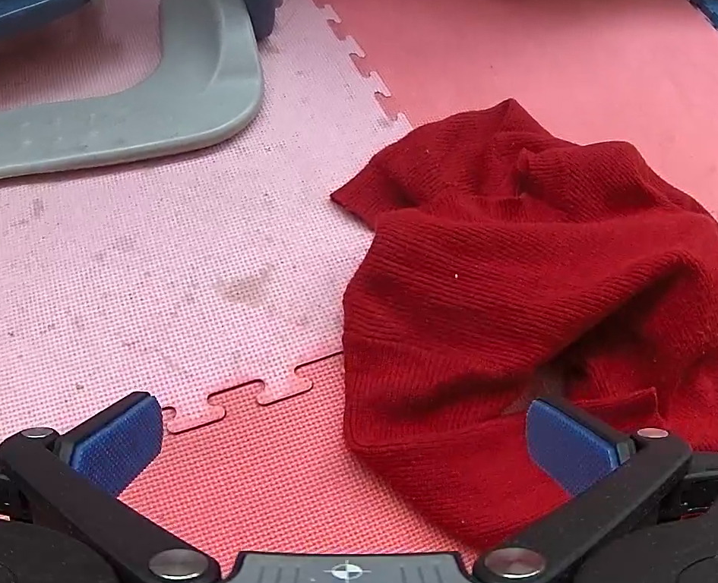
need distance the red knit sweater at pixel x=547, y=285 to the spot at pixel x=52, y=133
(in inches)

approx. 20.2 in

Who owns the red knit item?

The photo can't show who owns it, so I can't tell.

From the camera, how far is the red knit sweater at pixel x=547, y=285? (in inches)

approx. 18.5 in

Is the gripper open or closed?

It is open.

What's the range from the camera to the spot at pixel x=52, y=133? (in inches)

approx. 20.2 in

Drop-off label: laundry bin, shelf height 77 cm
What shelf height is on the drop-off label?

The label gives a shelf height of 77 cm.

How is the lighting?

The scene is brightly lit, with the pale mat looking a little washed out.

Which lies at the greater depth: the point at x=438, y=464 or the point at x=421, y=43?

the point at x=421, y=43

